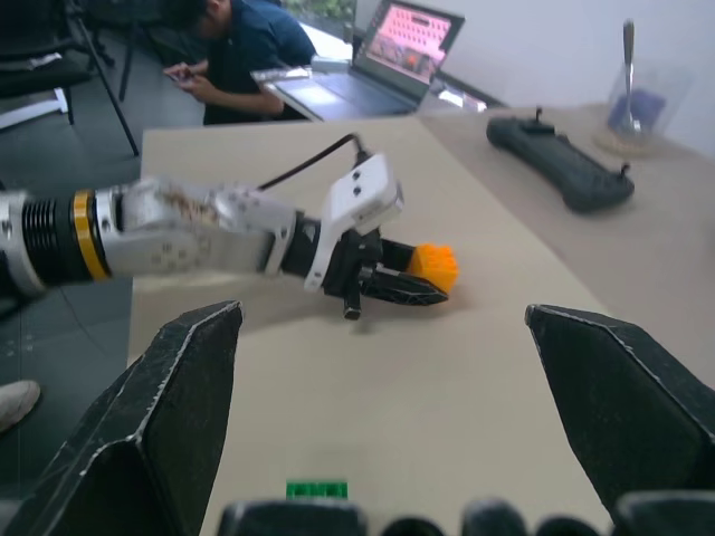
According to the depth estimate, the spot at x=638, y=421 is 6.7 centimeters from the camera.
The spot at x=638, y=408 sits 6.7 centimeters from the camera.
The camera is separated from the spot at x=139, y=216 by 28.3 centimeters.
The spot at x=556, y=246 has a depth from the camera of 45.7 centimeters.
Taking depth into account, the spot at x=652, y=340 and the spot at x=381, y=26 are 129.0 centimeters apart.
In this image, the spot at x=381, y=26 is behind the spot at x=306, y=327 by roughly 83.5 centimeters.
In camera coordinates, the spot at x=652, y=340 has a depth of 7.3 centimeters.
